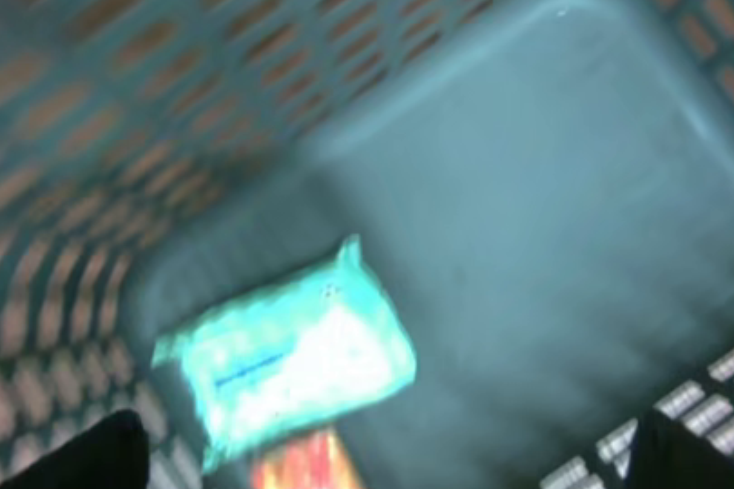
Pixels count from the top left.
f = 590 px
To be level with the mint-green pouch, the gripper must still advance 0.181 m.
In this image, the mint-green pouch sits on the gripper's left.
